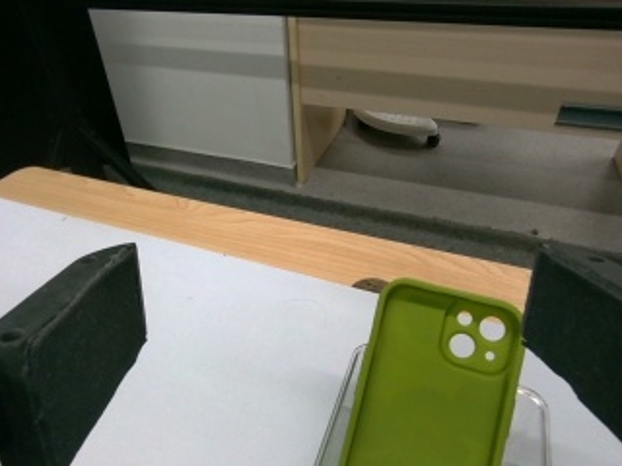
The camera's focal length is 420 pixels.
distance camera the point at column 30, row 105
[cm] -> 133.4 cm
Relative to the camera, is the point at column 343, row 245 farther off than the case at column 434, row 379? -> yes
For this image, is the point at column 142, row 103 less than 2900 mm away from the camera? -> yes
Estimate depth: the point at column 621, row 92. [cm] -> 110.2 cm
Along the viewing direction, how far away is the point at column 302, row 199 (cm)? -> 159.6 cm
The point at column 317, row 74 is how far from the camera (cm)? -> 136.6 cm
